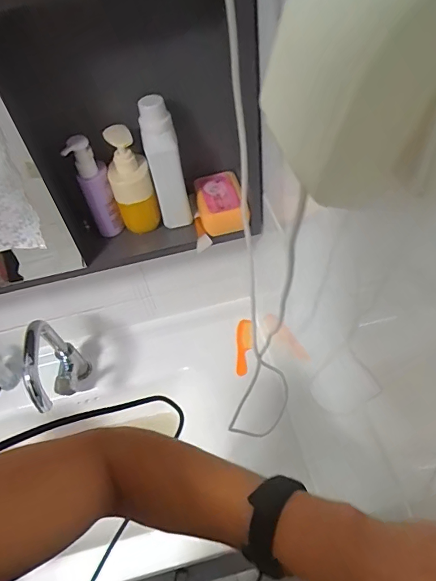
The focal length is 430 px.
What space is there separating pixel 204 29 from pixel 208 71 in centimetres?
10.3

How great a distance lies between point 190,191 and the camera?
70.3 centimetres

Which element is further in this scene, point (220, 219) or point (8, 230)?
point (220, 219)

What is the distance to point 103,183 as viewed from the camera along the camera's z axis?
2.019 feet

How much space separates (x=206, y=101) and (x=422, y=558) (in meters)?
0.633

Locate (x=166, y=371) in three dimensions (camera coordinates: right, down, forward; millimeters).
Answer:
(-111, 175, 918)

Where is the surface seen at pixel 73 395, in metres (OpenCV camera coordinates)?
(-0.305, 0.222, 0.901)

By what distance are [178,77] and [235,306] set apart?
20.37 inches

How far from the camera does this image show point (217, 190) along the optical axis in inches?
25.56

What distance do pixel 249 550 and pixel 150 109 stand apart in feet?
1.585

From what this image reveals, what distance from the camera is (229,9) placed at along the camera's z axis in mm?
326

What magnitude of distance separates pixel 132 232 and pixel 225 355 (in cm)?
36.8

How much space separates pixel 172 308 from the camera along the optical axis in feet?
3.093

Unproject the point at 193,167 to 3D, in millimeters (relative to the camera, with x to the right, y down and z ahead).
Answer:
(-49, -244, 843)

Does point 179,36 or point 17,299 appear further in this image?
point 17,299

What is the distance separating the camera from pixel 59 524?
307mm

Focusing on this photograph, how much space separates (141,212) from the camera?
0.640 metres

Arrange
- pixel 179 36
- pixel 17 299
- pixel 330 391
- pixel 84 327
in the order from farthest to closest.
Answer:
pixel 84 327 → pixel 17 299 → pixel 330 391 → pixel 179 36

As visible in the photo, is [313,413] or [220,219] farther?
[313,413]

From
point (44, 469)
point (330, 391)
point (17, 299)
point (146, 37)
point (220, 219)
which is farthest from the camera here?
point (17, 299)

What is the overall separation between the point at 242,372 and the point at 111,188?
482mm

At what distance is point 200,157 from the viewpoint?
2.712ft

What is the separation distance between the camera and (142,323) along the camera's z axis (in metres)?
0.953
